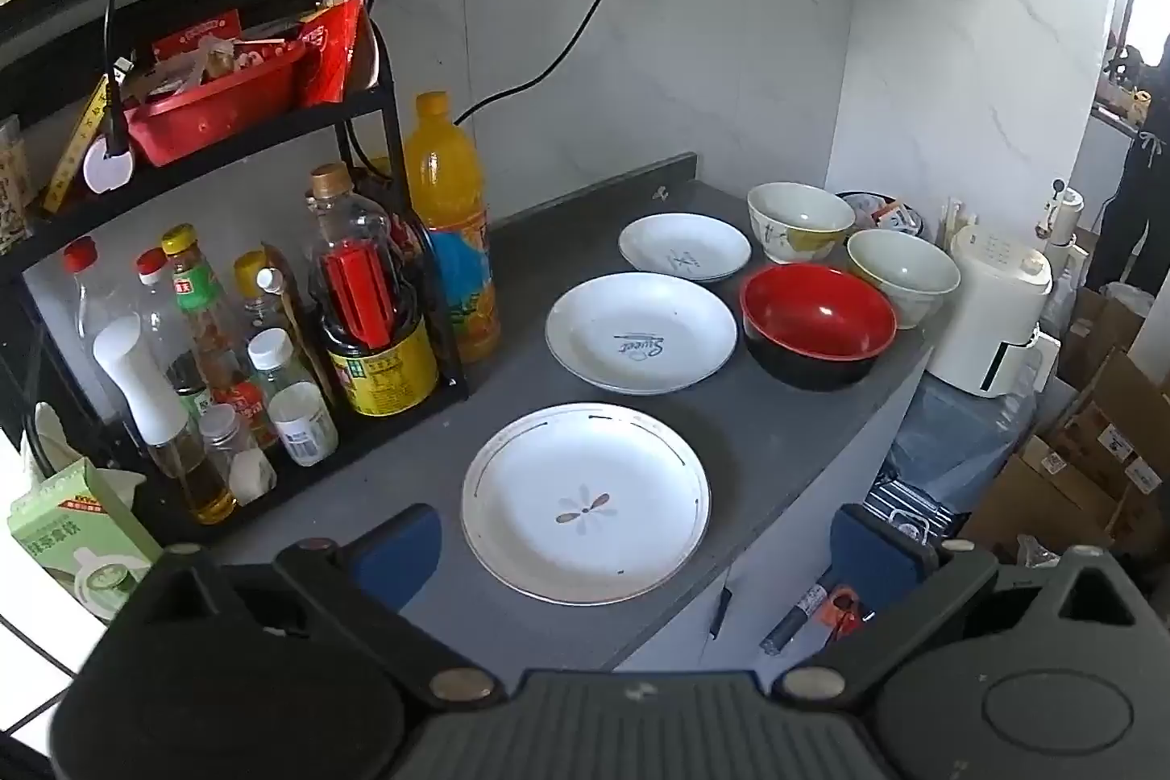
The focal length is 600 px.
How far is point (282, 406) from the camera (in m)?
0.474
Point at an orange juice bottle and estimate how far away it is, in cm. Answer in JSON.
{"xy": [445, 179], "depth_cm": 50.1}
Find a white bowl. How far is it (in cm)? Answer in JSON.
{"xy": [910, 270], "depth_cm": 74.0}
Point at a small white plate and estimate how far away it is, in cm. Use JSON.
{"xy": [700, 248], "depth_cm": 82.0}
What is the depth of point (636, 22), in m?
0.765
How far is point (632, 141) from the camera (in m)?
0.887
